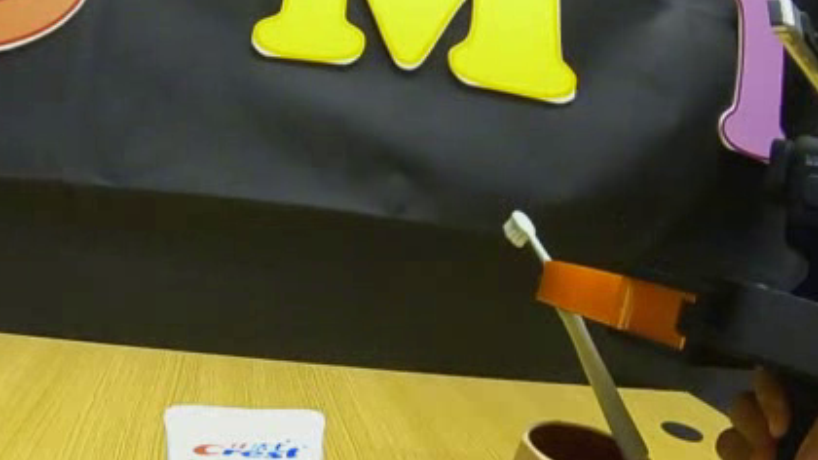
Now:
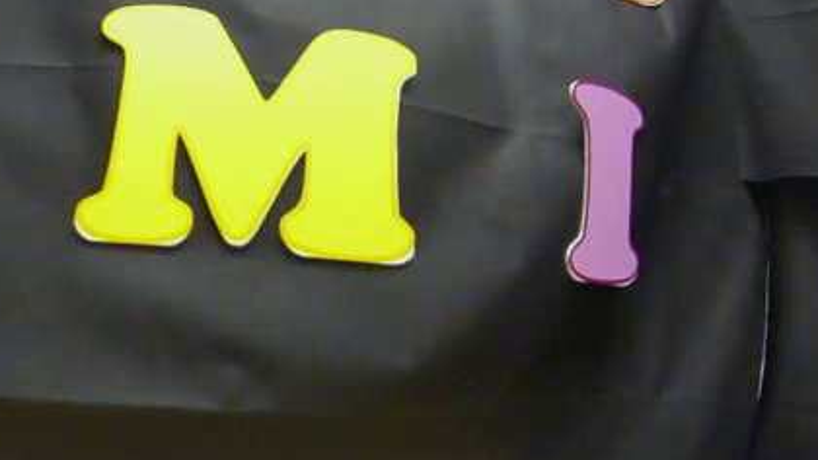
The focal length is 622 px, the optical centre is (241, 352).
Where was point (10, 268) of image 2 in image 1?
[190, 77]
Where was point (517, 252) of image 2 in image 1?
[673, 110]
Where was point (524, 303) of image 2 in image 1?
[678, 158]
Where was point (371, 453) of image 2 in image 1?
[525, 273]
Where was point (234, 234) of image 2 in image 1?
[405, 59]
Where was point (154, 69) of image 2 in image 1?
out of view
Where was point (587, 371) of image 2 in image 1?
[730, 241]
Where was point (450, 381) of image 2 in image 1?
[602, 225]
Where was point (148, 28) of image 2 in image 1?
out of view
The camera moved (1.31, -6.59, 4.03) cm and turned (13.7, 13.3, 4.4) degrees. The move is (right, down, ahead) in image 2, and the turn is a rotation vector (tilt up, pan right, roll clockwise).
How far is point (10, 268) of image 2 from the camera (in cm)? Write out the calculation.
Match in image 1: (190, 77)
Lens distortion: too large to triangulate
Depth by eye ≈ 54.1 cm
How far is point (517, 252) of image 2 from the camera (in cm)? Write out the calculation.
Match in image 1: (673, 110)
Lens distortion: too large to triangulate
Depth by eye ≈ 66.2 cm
